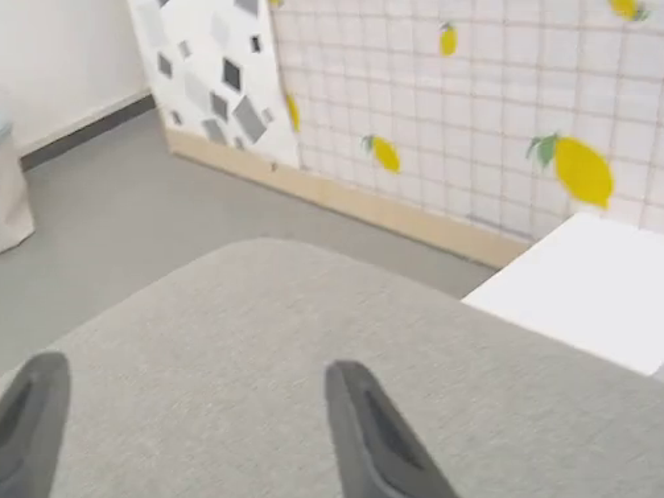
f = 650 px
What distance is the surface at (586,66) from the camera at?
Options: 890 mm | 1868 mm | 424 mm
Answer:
890 mm
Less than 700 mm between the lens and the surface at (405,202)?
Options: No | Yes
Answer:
No
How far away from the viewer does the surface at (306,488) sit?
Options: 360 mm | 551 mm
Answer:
360 mm
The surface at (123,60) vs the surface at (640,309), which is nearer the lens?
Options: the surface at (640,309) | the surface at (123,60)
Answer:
the surface at (640,309)
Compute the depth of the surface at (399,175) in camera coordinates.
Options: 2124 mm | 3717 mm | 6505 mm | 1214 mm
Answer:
1214 mm
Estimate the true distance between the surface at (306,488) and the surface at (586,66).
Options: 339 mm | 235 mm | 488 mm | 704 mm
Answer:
704 mm
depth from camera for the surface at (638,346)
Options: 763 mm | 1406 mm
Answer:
763 mm
